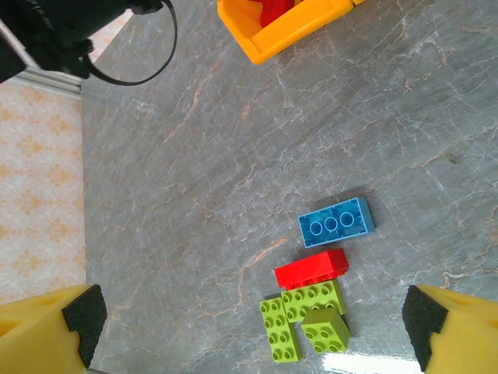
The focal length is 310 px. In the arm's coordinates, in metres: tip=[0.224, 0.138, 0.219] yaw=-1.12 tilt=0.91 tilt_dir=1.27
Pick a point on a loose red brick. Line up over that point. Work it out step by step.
Loose red brick: pixel (311, 269)
Going straight down, the gripper lands at: (428, 249)
Error right in the picture: about -0.090 m
Error up in the picture: about -0.022 m
Picture right, in the arm's axes = (cos(yaw), sin(yaw)) = (cos(-1.12), sin(-1.12)) = (0.436, -0.900)
Picture up, in the arm's axes = (-sin(yaw), cos(yaw)) = (0.900, 0.436)
Move = error right * picture right + error up * picture up = -0.090 * (0.436, -0.900) + (-0.022) * (0.900, 0.436) = (-0.059, 0.071) m
New position = tip + move = (0.224, 0.138) + (-0.059, 0.071) = (0.165, 0.209) m
Distance to move = sqrt((-0.059)^2 + 0.071^2) = 0.092 m
Already lined up (within 0.02 m)? 0.092 >= 0.02, so no
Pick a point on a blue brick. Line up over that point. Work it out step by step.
Blue brick: pixel (336, 221)
Going straight down, the gripper lands at: (428, 249)
Error right in the picture: about -0.068 m
Error up in the picture: about 0.022 m
Picture right, in the arm's axes = (cos(yaw), sin(yaw)) = (cos(-1.12), sin(-1.12)) = (0.436, -0.900)
Picture up, in the arm's axes = (-sin(yaw), cos(yaw)) = (0.900, 0.436)
Move = error right * picture right + error up * picture up = -0.068 * (0.436, -0.900) + 0.022 * (0.900, 0.436) = (-0.010, 0.071) m
New position = tip + move = (0.224, 0.138) + (-0.010, 0.071) = (0.214, 0.209) m
Distance to move = sqrt((-0.010)^2 + 0.071^2) = 0.072 m
Already lined up (within 0.02 m)? 0.072 >= 0.02, so no
